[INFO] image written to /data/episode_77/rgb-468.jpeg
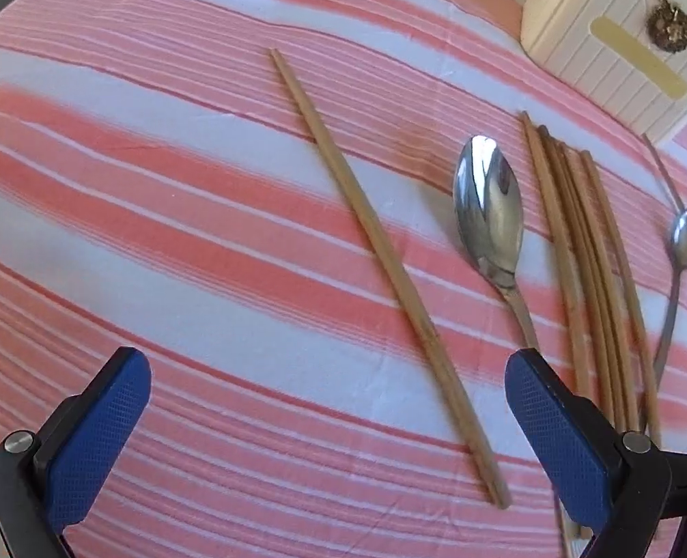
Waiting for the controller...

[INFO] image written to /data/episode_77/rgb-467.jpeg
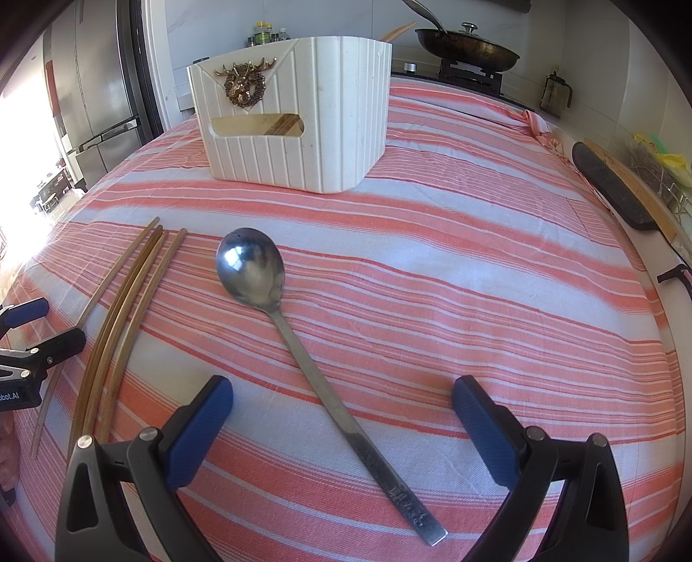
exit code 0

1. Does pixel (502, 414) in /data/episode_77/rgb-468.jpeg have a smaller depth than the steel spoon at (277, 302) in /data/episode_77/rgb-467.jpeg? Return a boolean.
False
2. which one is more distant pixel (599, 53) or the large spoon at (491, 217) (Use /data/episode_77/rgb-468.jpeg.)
Pixel (599, 53).
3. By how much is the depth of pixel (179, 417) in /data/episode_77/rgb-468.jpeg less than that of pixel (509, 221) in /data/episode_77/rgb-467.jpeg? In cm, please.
5.6 cm.
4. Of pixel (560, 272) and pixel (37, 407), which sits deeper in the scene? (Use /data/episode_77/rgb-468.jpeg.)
Pixel (560, 272).
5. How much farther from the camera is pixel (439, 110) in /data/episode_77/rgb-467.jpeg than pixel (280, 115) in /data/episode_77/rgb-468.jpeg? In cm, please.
20.8 cm.
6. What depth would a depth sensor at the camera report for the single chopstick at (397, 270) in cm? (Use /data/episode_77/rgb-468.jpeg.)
Roughly 16.3 cm.
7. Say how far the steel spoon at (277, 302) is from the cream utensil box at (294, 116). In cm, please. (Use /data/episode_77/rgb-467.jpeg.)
Roughly 13.2 cm.
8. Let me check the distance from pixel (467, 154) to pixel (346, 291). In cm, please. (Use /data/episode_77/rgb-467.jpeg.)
Roughly 24.7 cm.
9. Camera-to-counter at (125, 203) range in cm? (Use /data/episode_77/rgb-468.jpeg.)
Roughly 14.5 cm.
